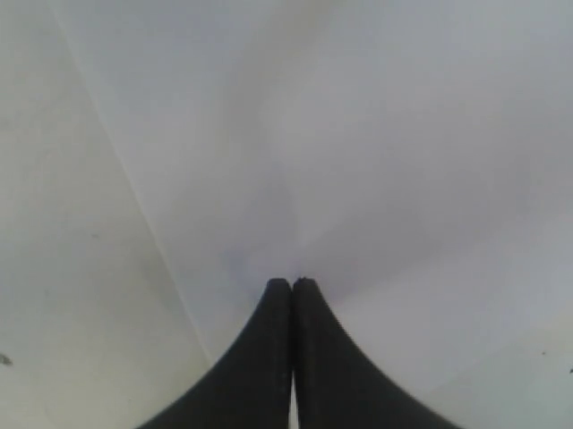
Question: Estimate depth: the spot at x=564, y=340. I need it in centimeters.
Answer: 18.2 centimeters from the camera.

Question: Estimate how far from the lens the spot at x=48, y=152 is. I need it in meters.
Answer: 0.101 meters, roughly.

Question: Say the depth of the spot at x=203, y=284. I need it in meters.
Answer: It's roughly 0.119 meters from the lens.

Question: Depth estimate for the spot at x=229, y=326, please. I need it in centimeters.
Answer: Estimated at 12.4 centimeters.

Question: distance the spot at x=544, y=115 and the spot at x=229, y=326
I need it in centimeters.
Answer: I'd say 12.4 centimeters.

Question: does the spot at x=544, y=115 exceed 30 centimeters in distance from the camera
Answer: Nope.

